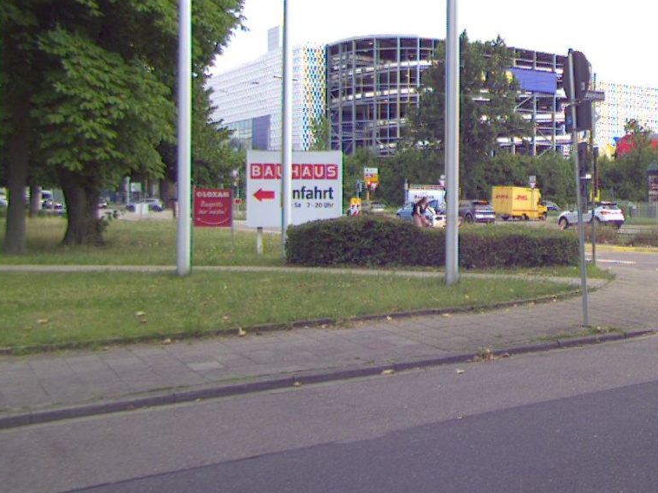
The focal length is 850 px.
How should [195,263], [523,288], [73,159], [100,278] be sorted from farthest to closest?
[73,159]
[195,263]
[100,278]
[523,288]

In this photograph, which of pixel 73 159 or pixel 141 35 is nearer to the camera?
pixel 73 159

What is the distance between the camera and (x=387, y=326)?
387 inches

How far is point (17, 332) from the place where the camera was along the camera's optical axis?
9198mm

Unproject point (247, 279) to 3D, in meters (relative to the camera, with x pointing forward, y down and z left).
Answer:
(13.20, 0.45, 1.13)

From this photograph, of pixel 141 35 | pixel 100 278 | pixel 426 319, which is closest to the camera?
pixel 426 319

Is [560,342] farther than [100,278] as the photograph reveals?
No

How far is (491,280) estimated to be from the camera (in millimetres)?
12321

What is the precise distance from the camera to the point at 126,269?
574 inches

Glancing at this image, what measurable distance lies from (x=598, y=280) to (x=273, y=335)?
644 cm

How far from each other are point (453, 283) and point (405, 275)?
1437mm

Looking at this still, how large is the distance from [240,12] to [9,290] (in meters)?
11.1

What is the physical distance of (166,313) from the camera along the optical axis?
9.90 m

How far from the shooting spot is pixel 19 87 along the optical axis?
21.9m

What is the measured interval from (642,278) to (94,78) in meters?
11.7

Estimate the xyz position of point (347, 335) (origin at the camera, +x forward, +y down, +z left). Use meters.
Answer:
(9.33, 0.91, -0.23)

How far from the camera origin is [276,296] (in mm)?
11199

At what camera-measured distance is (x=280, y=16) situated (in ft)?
58.8

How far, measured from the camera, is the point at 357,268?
47.3 feet

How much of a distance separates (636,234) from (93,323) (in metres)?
22.9

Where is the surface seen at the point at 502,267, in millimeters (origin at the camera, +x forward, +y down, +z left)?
(15630, 388, -3207)

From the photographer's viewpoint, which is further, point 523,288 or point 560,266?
point 560,266

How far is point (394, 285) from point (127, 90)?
31.6ft
